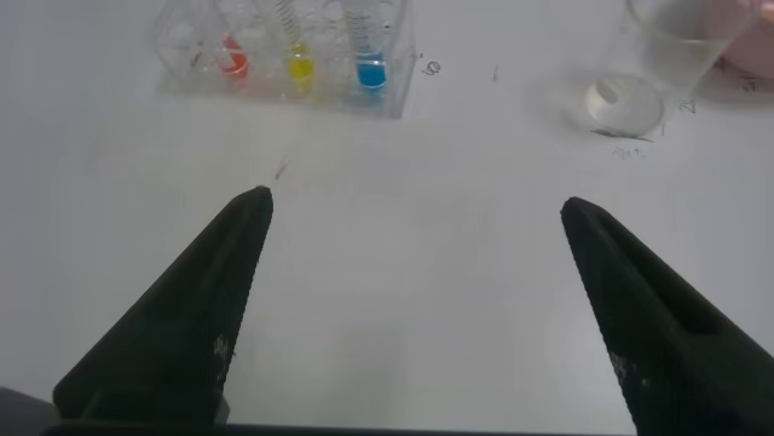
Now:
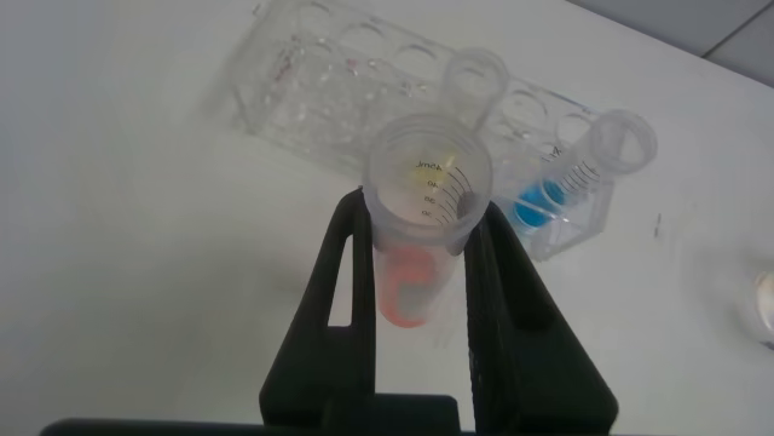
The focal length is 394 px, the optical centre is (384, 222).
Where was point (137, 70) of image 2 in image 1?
[123, 80]
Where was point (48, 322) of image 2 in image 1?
[83, 229]
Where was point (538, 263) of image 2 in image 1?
[398, 120]
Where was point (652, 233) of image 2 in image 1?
[491, 79]
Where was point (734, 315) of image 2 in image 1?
[566, 118]
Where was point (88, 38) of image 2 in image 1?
[94, 71]
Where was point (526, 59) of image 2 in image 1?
out of view
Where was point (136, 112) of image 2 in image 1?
[124, 103]
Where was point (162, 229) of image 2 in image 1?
[144, 164]
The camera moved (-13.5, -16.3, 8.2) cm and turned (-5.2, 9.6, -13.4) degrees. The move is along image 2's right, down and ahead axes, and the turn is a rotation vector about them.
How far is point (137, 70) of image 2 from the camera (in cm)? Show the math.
In image 1: (123, 80)
Lens distortion: small
Without the rotation = (123, 80) rotated by (5.2, -9.6, 13.4) degrees = (54, -62)
Shift in y = -62 - 70 = -132 px
Pixels from centre = -62 - 222 = -284 px
Depth = (focal length × move down - pixels from centre × move ahead) / shift = (394 × (-16.3) - (-284) × 8.2) / (-132) = (-6422.2 - (-2328.8)) / (-132) = -4093.4 / (-132) = 31.0 cm
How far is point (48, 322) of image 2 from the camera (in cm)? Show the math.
In image 1: (83, 229)
Lens distortion: small
Without the rotation = (83, 229) rotated by (5.2, -9.6, 13.4) degrees = (-30, 101)
Shift in y = 101 - 322 = -221 px
Pixels from centre = 101 - 222 = -121 px
Depth = (focal length × move down - pixels from centre × move ahead) / shift = (394 × (-16.3) - (-121) × 8.2) / (-221) = (-6422.2 - (-992.2)) / (-221) = -5430 / (-221) = 24.6 cm
